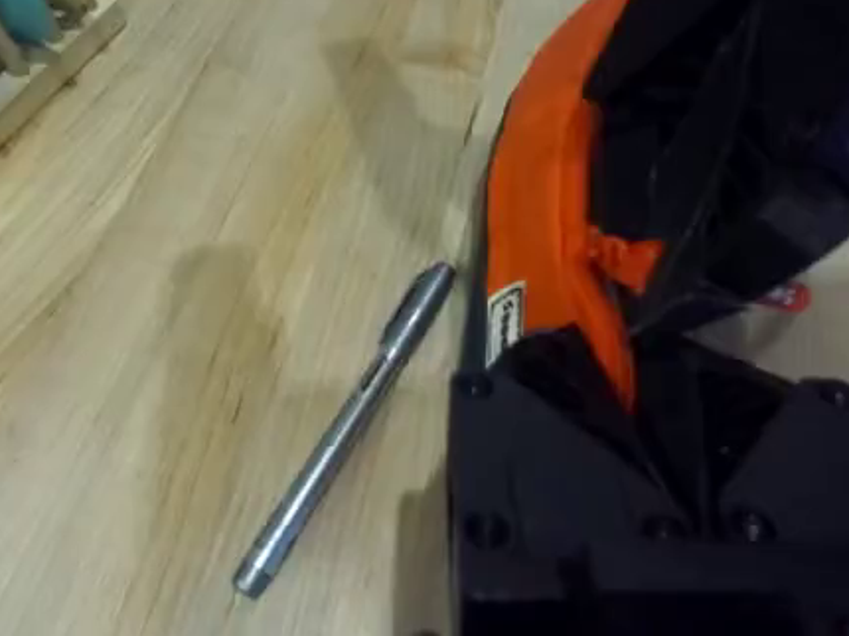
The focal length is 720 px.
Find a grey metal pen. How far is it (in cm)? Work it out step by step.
Location: (429, 291)
Edge pixels: (243, 591), (445, 265)
Span in the image = sqrt((445 - 243)**2 + (591 - 265)**2) = 384 px
Physical span ~ 13.9 cm
Distance = focal length * physical span / span in the image = 720 * 13.9 / 384 = 26.1 cm
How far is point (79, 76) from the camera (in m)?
0.351
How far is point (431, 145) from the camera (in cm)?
34.1
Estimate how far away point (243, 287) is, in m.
0.294
